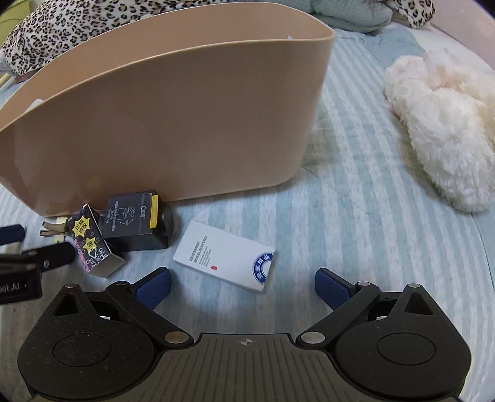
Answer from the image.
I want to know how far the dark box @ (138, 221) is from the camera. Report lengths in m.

0.134

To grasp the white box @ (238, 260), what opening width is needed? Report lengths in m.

0.028

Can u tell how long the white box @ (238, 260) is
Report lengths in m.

0.058

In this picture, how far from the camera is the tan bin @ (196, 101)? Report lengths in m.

0.093

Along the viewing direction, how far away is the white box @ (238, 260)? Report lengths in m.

0.139

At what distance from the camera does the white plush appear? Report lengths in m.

0.154

